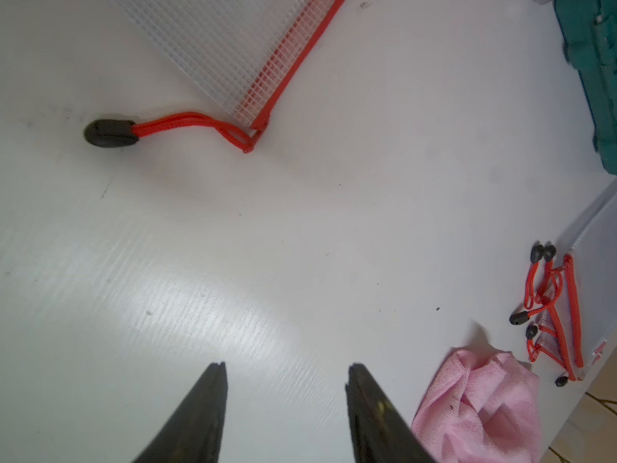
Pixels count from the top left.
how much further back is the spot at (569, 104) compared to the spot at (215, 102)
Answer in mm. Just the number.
137
